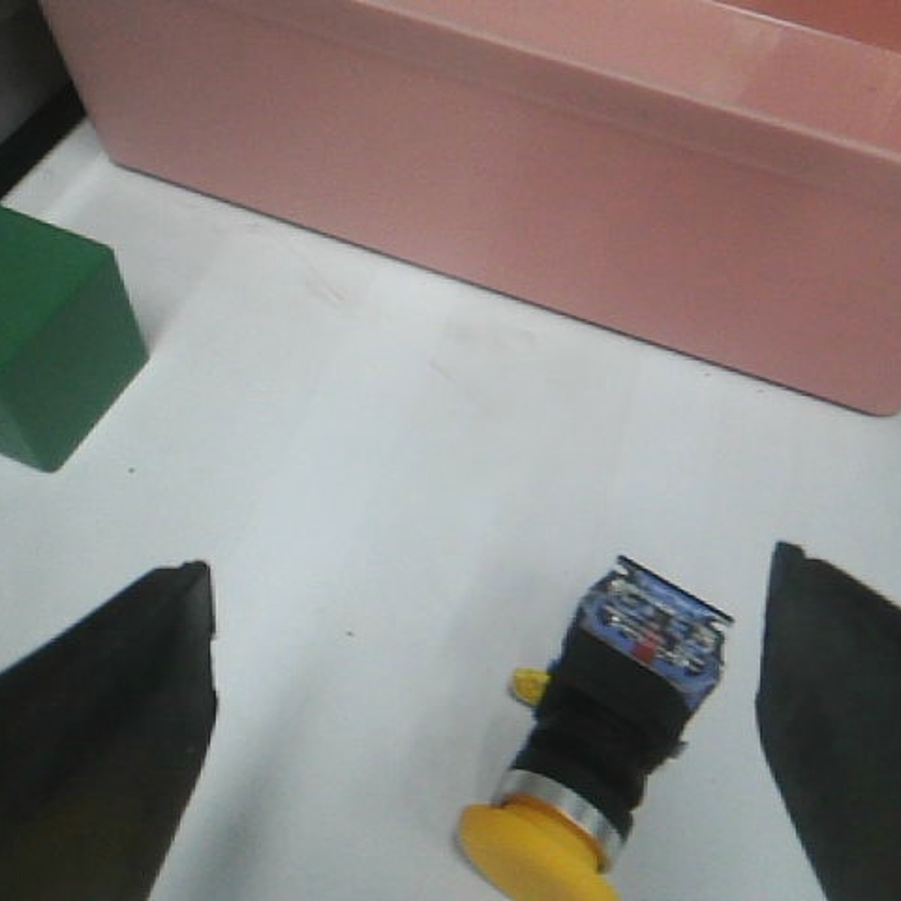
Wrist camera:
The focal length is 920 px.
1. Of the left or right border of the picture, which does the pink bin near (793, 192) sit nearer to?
right
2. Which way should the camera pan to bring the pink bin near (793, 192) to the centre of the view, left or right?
right
